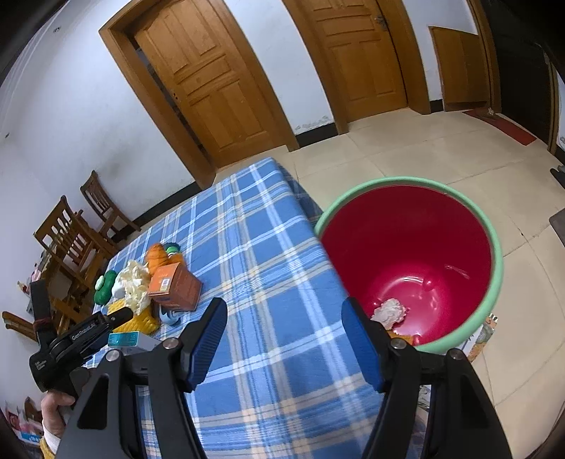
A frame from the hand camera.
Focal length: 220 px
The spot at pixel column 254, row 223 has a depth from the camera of 31 cm.
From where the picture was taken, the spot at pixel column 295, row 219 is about 28 cm away.
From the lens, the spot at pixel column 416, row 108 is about 147 cm away.
